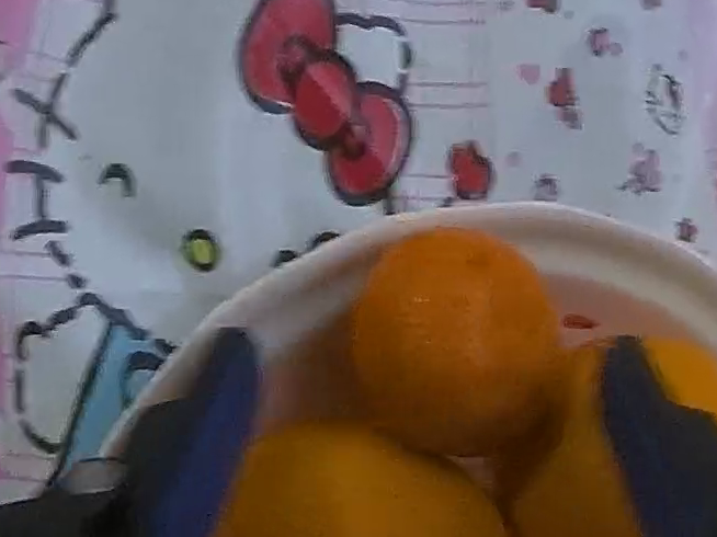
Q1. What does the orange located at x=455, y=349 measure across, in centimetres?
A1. 3.9 cm

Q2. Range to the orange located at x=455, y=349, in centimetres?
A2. 11.5 cm

